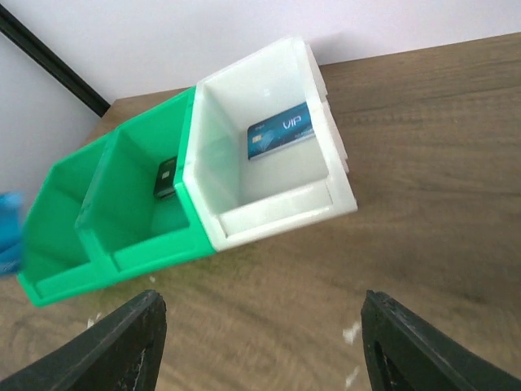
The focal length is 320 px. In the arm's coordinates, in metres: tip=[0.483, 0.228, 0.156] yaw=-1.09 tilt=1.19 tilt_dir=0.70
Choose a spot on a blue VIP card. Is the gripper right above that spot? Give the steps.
Blue VIP card: at (286, 128)
Spot straight below the gripper: (370, 384)
Offset right in the image ≈ -0.036 m
Offset up in the image ≈ 0.243 m
Image right, in the arm's axes = (cos(yaw), sin(yaw)) = (cos(-1.09), sin(-1.09)) = (0.462, -0.887)
Image up, in the arm's axes = (-sin(yaw), cos(yaw)) = (0.887, 0.462)
Move = offset right * image right + offset up * image up = -0.036 * (0.462, -0.887) + 0.243 * (0.887, 0.462) = (0.199, 0.144) m
New position = tip + move = (0.483, 0.228) + (0.199, 0.144) = (0.682, 0.372) m
Distance to move = sqrt(0.199^2 + 0.144^2) = 0.246 m
Lined up (within 0.02 m)? 0.246 >= 0.02, so no
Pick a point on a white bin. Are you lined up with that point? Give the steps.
White bin: at (286, 201)
Spot straight below the gripper: (370, 384)
Offset right in the image ≈ -0.028 m
Offset up in the image ≈ 0.117 m
Image right, in the arm's axes = (cos(yaw), sin(yaw)) = (cos(-1.09), sin(-1.09)) = (0.462, -0.887)
Image up, in the arm's axes = (-sin(yaw), cos(yaw)) = (0.887, 0.462)
Move = offset right * image right + offset up * image up = -0.028 * (0.462, -0.887) + 0.117 * (0.887, 0.462) = (0.091, 0.079) m
New position = tip + move = (0.483, 0.228) + (0.091, 0.079) = (0.574, 0.307) m
Distance to move = sqrt(0.091^2 + 0.079^2) = 0.121 m
Lined up (within 0.02 m)? 0.121 >= 0.02, so no
